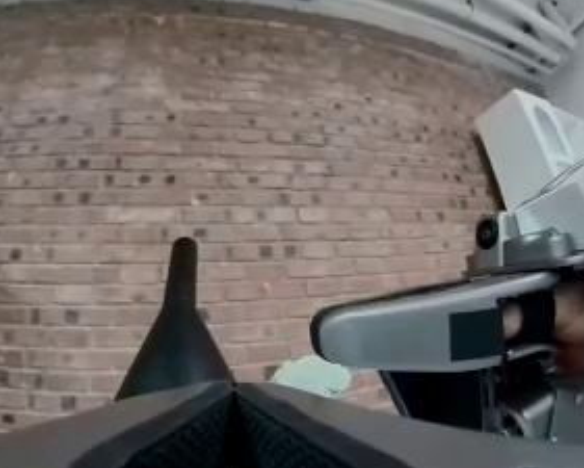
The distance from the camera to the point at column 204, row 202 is 91.6 cm.
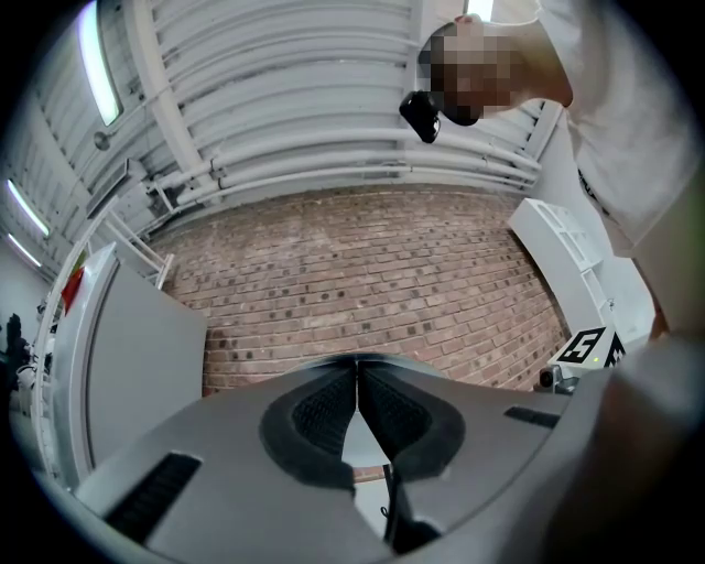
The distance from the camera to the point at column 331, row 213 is 110.8 cm.
